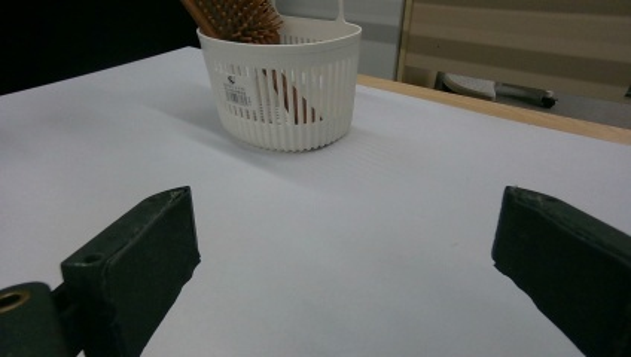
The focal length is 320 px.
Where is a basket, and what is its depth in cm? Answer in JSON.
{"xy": [282, 85], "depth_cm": 27.1}
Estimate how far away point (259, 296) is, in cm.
18.7
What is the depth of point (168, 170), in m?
0.293
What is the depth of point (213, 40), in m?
0.270
